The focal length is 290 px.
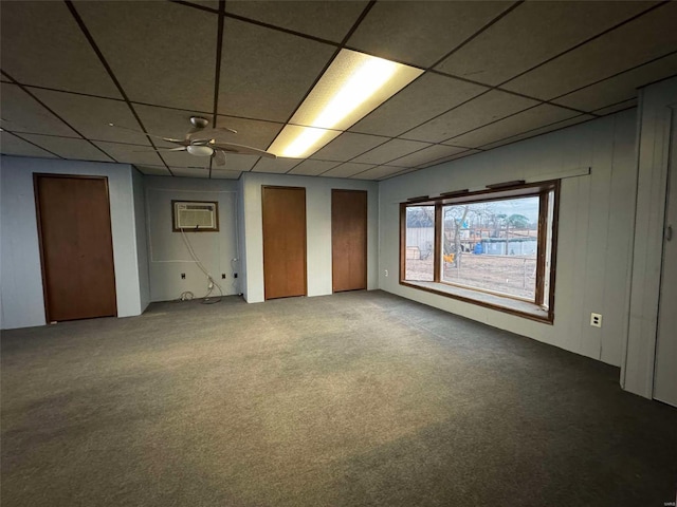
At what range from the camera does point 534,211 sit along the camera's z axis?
4109 mm

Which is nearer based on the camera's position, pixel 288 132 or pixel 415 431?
pixel 415 431

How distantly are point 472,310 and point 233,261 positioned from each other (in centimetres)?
480

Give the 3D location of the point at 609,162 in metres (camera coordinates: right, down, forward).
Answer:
(2.71, -0.91, 2.93)

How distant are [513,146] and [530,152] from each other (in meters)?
0.26

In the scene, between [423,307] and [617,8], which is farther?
[423,307]

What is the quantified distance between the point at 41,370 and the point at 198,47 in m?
3.52

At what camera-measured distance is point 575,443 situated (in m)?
1.91

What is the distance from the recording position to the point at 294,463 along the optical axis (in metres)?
1.78

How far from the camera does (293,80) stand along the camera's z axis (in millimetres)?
2182

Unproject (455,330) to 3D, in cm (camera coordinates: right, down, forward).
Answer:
(161, 106, 405)

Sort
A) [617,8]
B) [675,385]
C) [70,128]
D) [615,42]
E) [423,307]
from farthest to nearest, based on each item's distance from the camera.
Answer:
[423,307] > [70,128] > [675,385] > [615,42] > [617,8]

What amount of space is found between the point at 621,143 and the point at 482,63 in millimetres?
1972

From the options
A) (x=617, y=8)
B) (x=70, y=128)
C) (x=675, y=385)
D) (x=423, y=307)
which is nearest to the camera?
(x=617, y=8)

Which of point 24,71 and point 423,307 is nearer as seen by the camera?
point 24,71

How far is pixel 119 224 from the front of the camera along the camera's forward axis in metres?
4.82

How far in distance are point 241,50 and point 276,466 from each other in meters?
2.54

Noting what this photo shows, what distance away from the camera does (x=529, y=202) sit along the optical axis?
13.8 feet

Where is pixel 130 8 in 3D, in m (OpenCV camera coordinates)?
(-1.03, -1.22, 1.46)

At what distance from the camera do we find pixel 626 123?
2.80 metres

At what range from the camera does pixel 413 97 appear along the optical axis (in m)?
2.45

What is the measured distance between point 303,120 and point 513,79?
1837mm

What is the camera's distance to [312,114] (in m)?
2.81
